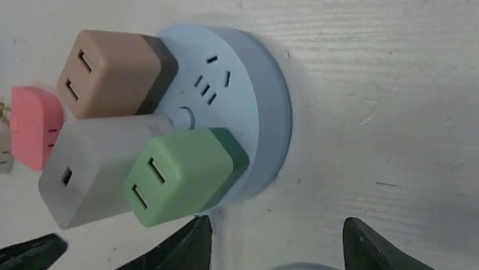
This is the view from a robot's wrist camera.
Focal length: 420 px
> Imagine showing someone this image flipped left-to-right; which object would they see farther left, the light blue round socket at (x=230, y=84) or the brown adapter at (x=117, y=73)?
the light blue round socket
> Picture this frame reflected across its vertical center line. On which side of the brown adapter, right or left, does the light blue round socket land?
left
